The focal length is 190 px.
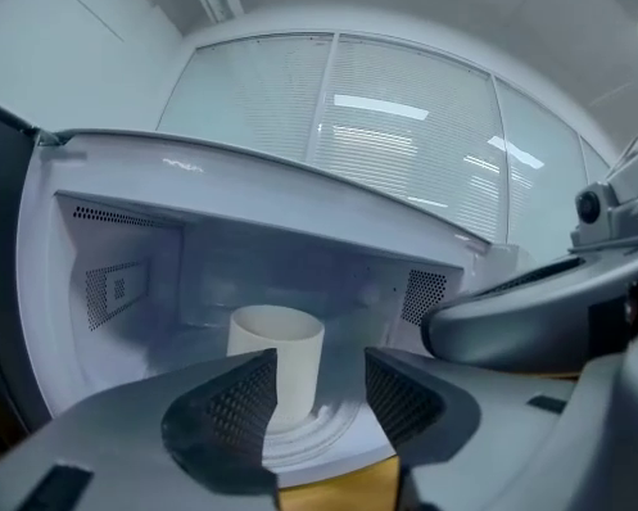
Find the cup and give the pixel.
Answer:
(276,344)

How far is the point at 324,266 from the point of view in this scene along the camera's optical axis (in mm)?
386

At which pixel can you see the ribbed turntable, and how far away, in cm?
(330,425), 16.5 cm

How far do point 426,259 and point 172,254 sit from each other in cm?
36.2

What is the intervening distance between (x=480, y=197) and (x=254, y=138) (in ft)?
4.182

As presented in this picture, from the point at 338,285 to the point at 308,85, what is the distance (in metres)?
1.171

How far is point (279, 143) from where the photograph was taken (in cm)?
92.5

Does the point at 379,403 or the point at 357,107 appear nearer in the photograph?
the point at 379,403

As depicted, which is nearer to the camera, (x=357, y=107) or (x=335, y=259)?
(x=335, y=259)

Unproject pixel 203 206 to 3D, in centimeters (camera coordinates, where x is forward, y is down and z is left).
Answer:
(7.9, -2.2, 5.2)

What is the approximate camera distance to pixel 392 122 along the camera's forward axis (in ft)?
2.849

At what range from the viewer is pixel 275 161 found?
8.4 cm

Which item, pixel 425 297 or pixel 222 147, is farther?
pixel 425 297

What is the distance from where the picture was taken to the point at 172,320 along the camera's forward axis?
0.297m

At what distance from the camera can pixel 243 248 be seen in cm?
34.4

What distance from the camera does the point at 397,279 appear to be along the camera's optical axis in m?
0.225

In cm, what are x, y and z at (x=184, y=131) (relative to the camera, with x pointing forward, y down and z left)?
(98.9, -80.4, 88.5)

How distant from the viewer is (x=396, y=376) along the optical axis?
0.228 ft

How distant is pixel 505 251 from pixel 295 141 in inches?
39.94
